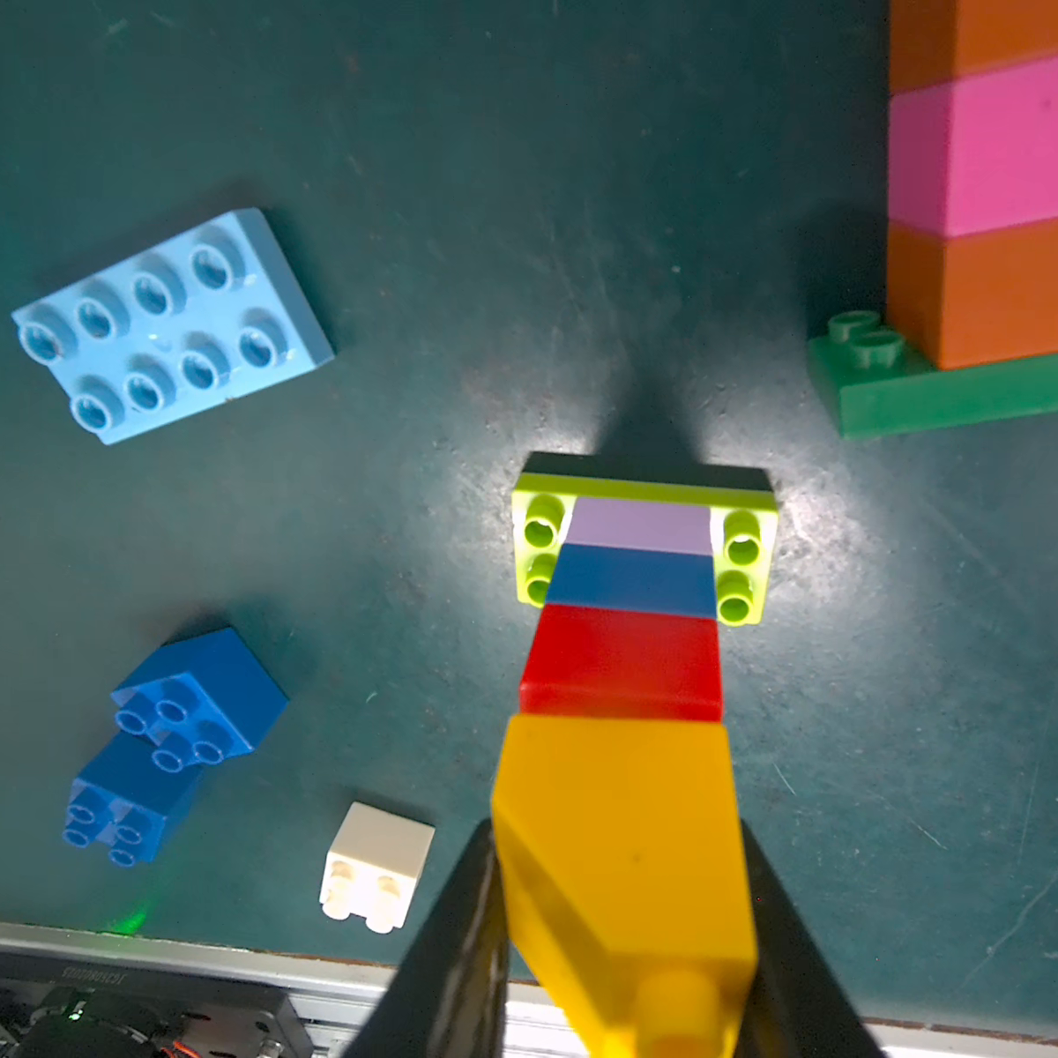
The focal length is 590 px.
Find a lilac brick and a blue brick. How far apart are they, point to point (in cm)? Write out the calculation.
Lilac brick: at (640, 525), depth ≈ 12.5 cm
Blue brick: at (636, 584), depth ≈ 10.9 cm
Gap in the image plane ≈ 1.0 cm
Depth gap = 12.5 - 10.9 = 1.6 cm
Distance = √(gap in the image plane² + depth gap²) = √(1.0² + 1.6²) = 1.9 cm
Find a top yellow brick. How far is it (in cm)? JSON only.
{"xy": [623, 823], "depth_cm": 7.5}
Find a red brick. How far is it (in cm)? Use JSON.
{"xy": [623, 659], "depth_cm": 9.4}
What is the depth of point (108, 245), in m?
0.138
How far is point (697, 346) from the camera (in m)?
0.132
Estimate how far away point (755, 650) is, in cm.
16.9
